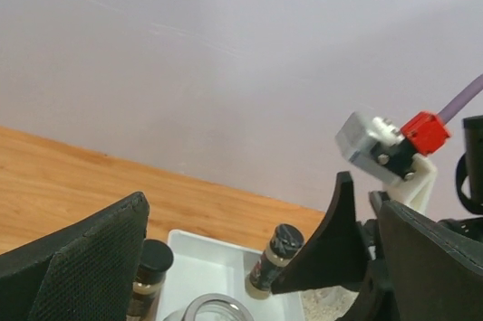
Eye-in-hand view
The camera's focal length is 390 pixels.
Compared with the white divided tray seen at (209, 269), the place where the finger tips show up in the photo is higher.
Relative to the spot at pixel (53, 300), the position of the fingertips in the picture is higher.
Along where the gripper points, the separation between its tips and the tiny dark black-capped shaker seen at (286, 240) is 0.149 metres.
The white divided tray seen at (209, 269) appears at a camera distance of 0.535 metres.
